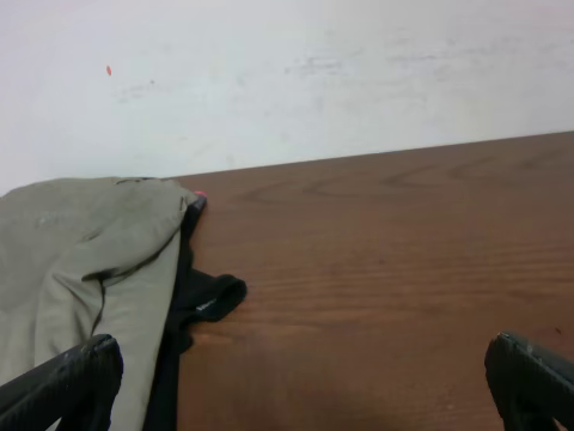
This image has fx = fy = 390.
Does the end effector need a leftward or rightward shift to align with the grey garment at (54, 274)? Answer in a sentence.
The answer is left.

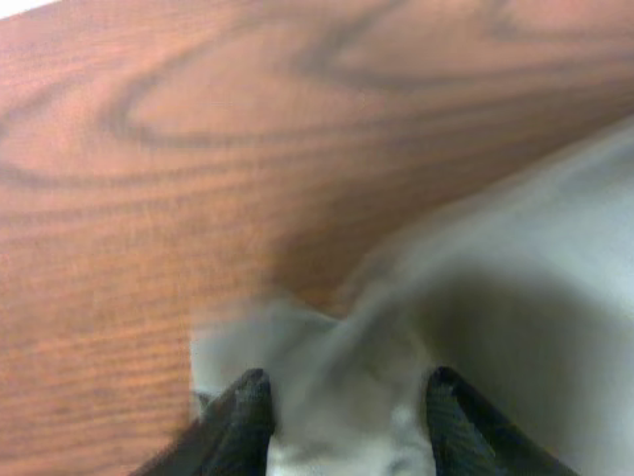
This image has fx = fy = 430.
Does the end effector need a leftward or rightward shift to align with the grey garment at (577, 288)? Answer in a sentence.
The answer is right.

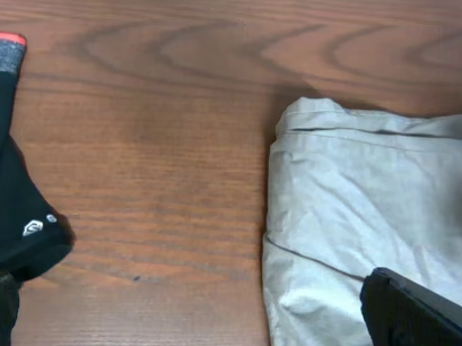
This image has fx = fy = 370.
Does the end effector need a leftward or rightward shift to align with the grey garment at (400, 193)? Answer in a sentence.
The answer is right.

